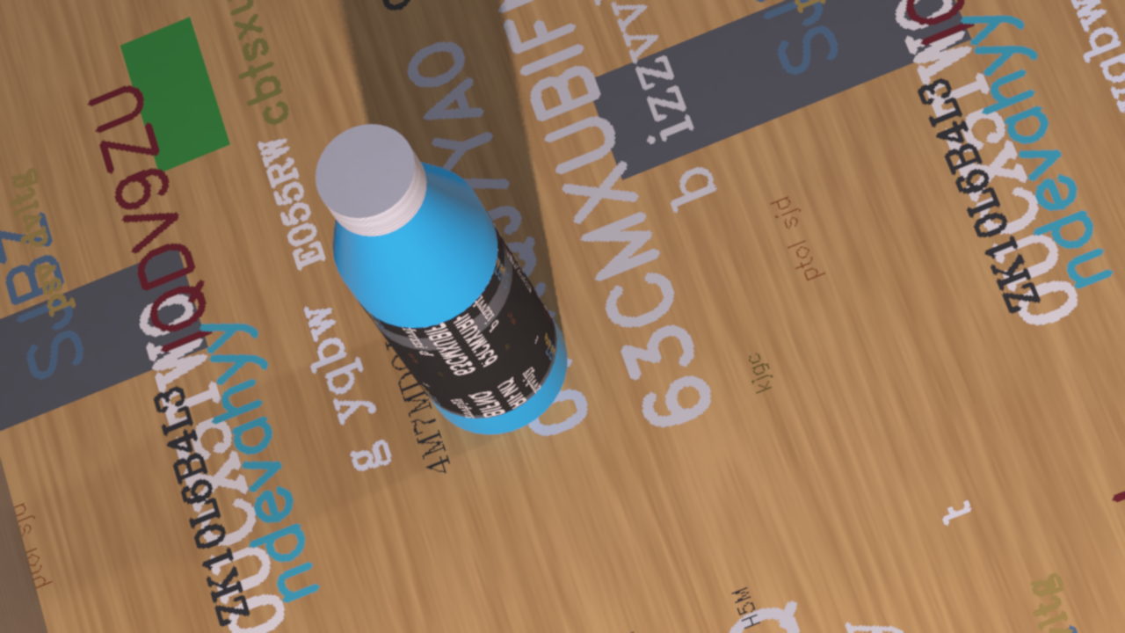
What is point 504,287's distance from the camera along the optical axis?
1.141 m

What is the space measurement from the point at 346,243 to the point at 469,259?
37mm

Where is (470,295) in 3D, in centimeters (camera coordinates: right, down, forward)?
(-2.8, -0.6, 112.4)

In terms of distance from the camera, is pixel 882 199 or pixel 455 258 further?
pixel 882 199

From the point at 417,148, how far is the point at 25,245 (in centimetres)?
14.1

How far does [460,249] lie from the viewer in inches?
43.68

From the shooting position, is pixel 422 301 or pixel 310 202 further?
pixel 310 202

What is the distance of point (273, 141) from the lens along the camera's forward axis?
127.3cm

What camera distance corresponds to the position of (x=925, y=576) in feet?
3.799

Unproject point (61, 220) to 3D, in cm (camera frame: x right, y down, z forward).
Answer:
(-17.2, -3.3, 128.0)

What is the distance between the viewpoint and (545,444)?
1.205 metres

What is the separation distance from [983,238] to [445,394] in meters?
0.180

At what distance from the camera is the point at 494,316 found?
3.751 ft

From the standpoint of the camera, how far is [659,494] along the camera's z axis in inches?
46.83

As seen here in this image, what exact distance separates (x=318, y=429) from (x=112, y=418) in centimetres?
7.3

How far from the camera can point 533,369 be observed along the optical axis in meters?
1.185

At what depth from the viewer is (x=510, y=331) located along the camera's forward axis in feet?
3.799

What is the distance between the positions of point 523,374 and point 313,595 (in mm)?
101

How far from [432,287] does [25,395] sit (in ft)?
0.682

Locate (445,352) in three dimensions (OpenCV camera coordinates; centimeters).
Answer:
(-3.6, 1.1, 114.7)

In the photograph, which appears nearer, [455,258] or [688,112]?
[455,258]
